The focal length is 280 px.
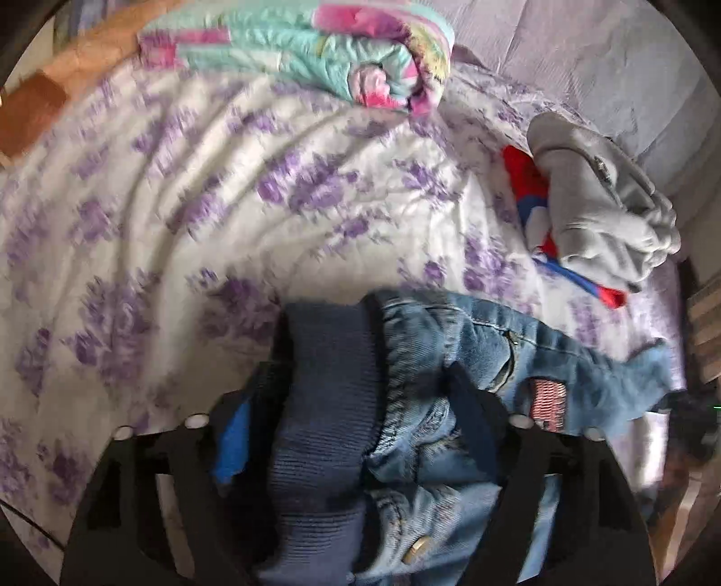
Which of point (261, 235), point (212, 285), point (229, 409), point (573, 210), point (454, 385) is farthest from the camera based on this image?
point (573, 210)

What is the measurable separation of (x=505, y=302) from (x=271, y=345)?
0.173 m

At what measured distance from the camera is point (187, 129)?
6.45 inches

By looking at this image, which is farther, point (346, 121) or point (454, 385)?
point (346, 121)

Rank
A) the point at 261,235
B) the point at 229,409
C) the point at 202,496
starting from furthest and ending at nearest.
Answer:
the point at 261,235 → the point at 229,409 → the point at 202,496

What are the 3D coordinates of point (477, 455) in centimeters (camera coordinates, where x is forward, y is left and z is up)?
(7.5, -3.9, -5.3)

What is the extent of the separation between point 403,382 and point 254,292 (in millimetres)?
86

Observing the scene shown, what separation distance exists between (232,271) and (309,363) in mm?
72

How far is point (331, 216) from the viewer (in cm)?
16.6

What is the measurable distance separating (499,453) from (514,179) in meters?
0.327

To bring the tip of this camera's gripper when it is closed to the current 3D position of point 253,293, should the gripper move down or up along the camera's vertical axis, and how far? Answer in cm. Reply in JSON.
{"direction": "up", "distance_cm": 3.6}

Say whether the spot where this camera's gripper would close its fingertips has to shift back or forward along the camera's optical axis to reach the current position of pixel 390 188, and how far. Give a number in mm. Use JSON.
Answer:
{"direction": "forward", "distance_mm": 58}

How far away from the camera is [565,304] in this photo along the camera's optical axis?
229mm

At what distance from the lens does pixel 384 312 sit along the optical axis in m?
0.114

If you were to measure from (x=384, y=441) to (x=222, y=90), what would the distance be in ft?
1.031

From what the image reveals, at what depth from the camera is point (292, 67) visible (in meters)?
0.222

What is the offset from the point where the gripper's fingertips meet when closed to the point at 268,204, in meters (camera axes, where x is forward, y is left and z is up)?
(0.028, 0.055, 0.092)

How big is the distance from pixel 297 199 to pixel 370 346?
0.110 m

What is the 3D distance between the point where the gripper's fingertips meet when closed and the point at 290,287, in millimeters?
54

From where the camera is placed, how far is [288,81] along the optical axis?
9.02 inches

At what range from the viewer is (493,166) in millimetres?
282

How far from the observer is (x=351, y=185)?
0.591ft

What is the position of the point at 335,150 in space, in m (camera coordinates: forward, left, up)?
(0.194, 0.018, 0.114)

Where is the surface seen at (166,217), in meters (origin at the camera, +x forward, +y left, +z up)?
(0.133, 0.116, 0.047)

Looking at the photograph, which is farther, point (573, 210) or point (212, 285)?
point (573, 210)

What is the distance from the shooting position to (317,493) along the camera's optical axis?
0.255ft

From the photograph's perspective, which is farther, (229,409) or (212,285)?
(212,285)
